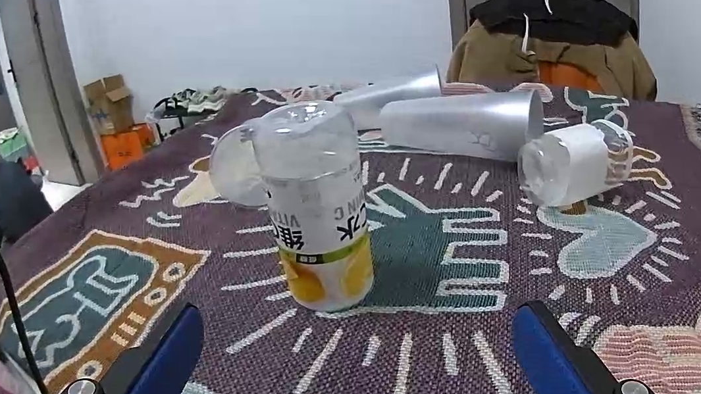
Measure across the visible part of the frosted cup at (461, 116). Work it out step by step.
Real span ≈ 6.6 cm
Opposite edges: (460, 95), (464, 155)
Span in the image = sqrt((464 - 460)^2 + (155 - 95)^2) = 60 px
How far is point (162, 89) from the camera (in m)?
2.238
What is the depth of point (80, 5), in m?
2.057
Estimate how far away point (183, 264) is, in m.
0.328
